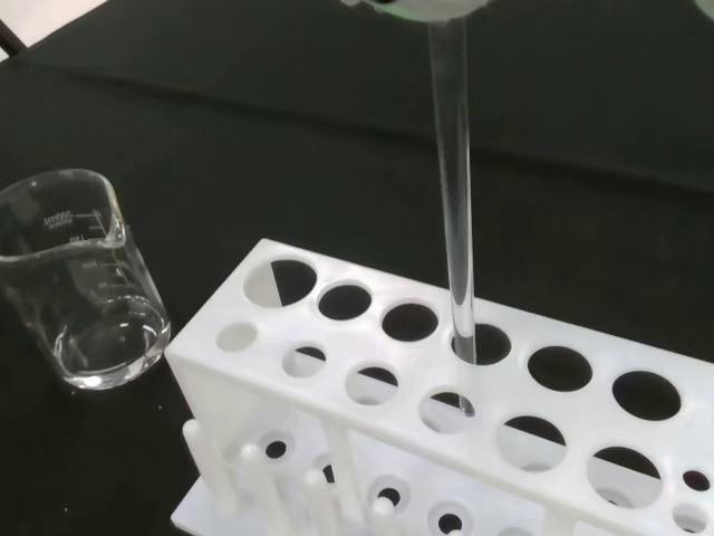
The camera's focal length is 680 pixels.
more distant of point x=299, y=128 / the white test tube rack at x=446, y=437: Point x=299, y=128
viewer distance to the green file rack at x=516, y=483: Green file rack not found
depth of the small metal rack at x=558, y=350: Can't see any small metal rack
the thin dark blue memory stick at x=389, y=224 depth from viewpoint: Not visible
